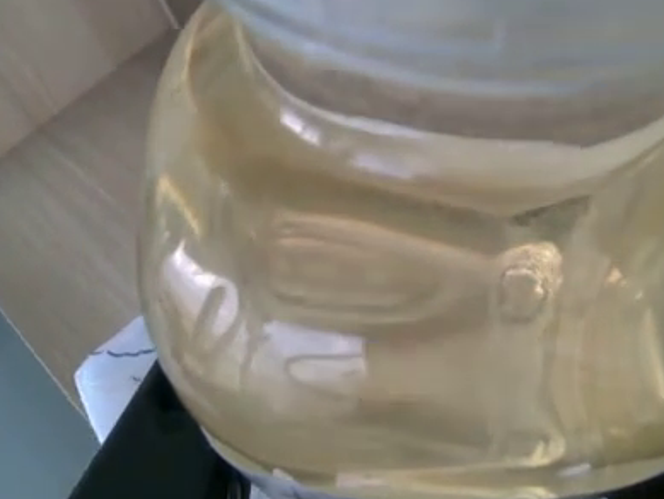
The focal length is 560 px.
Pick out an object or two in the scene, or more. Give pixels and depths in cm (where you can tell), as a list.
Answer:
- bottle [480,303]
- tabletop [40,183]: 57.0 cm

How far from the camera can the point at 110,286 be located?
466 mm

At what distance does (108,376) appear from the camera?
0.292 m

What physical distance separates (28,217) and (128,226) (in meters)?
0.118

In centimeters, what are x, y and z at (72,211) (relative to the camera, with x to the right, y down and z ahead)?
(-24.2, -3.6, 53.3)

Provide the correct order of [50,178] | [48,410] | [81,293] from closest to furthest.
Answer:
1. [81,293]
2. [50,178]
3. [48,410]

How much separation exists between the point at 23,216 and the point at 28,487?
0.895 m

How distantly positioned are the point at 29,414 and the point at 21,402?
46 mm

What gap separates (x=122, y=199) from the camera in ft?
1.723

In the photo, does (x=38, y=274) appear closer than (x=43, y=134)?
Yes

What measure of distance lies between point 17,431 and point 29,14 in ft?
3.381

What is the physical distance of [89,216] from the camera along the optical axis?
523mm

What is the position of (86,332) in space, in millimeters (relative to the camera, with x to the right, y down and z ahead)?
(-192, 65, 444)

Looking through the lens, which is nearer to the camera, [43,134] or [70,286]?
[70,286]

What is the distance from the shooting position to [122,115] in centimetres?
60.3

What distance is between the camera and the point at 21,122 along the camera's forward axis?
0.617 metres

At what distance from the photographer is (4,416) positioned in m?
1.304

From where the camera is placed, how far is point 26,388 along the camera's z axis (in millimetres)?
1343
